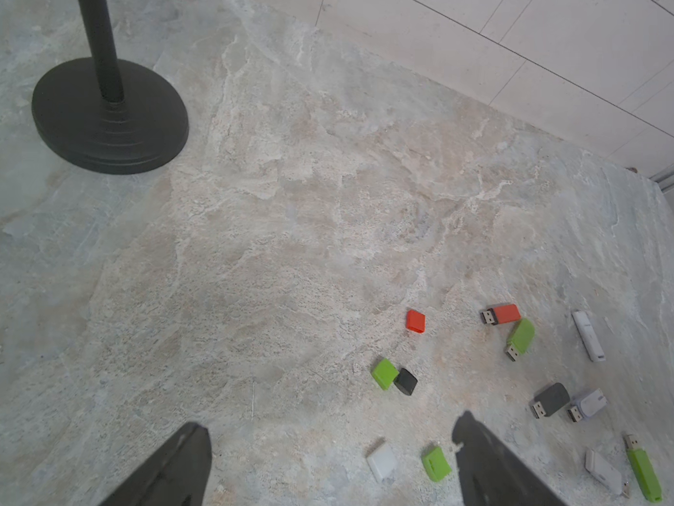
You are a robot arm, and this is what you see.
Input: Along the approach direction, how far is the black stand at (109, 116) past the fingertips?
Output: approx. 21.7 cm
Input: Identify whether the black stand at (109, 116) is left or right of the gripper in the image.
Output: left
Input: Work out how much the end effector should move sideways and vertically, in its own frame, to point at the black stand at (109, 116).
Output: 18.2 cm to the left, 5.8 cm up
